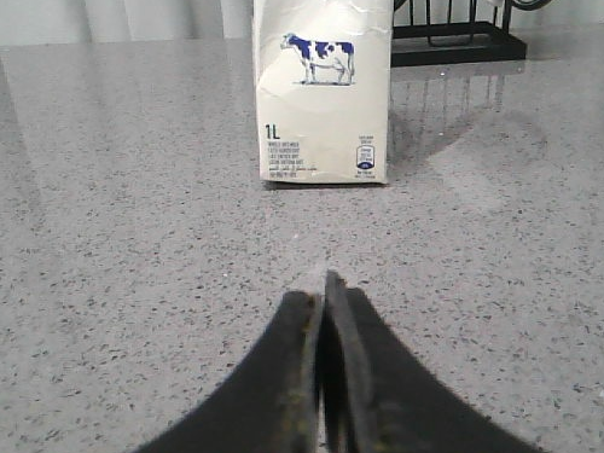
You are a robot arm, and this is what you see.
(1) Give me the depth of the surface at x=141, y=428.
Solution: 198 millimetres
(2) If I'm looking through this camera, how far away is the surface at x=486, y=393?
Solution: 201 millimetres
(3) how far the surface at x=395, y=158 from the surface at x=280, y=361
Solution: 302 millimetres
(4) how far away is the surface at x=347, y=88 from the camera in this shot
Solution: 313 millimetres
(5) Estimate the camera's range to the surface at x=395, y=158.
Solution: 378 millimetres
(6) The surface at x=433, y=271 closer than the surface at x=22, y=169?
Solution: Yes
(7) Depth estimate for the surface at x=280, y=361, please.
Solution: 89 millimetres
